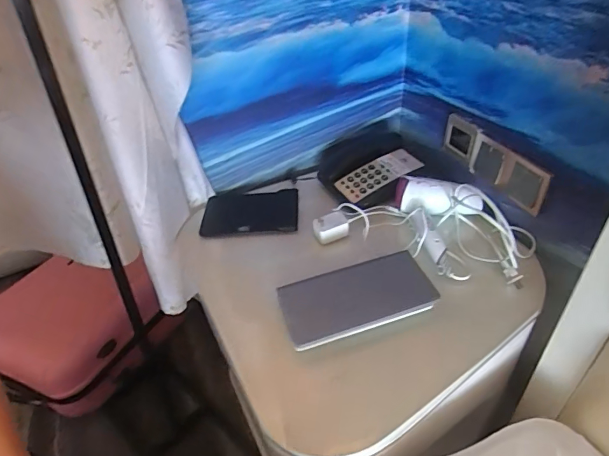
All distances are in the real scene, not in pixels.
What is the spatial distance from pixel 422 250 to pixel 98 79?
1.883ft

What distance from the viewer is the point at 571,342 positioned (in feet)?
2.081

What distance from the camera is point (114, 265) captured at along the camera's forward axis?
0.828m

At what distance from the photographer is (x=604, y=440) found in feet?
1.849

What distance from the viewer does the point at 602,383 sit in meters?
0.554

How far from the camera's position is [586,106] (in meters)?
0.595

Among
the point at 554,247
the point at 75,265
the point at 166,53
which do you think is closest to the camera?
the point at 166,53

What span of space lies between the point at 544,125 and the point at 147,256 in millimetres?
722

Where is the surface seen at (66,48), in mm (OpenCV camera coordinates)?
(-350, -265, 660)

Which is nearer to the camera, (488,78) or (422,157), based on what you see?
(488,78)

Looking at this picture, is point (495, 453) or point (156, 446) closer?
point (495, 453)

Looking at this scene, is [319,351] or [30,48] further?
[319,351]

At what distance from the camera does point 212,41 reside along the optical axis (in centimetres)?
78.3

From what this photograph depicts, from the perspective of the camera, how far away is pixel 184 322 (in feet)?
4.434

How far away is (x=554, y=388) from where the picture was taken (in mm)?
697

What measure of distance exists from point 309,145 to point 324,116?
0.079 metres

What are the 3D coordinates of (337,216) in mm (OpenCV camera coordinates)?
(65, -21, 822)

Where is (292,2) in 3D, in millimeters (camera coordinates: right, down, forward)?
(-21, -411, 789)

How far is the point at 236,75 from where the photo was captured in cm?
84.5

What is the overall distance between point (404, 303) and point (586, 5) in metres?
0.464

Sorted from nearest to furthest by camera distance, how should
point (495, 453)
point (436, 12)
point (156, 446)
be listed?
point (495, 453)
point (436, 12)
point (156, 446)

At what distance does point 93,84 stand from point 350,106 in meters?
0.556

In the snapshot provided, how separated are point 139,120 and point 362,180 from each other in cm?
43.9
